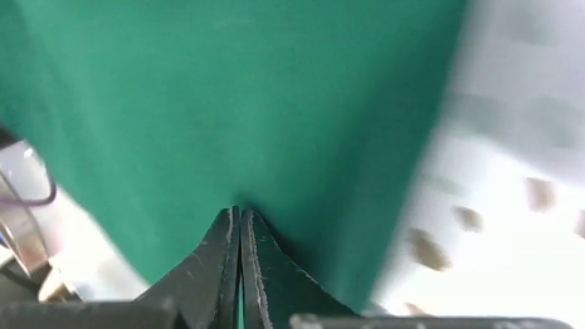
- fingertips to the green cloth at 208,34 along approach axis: 0.04m.
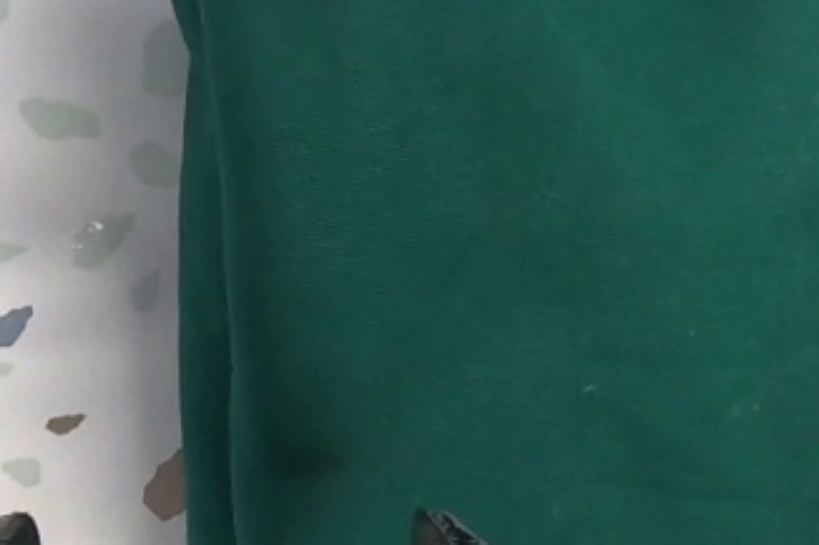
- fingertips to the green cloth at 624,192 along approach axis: 0.06m.
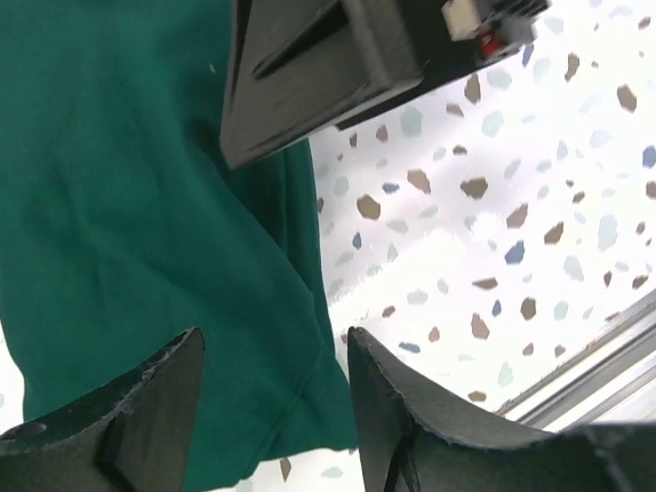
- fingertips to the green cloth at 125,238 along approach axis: 0.09m.
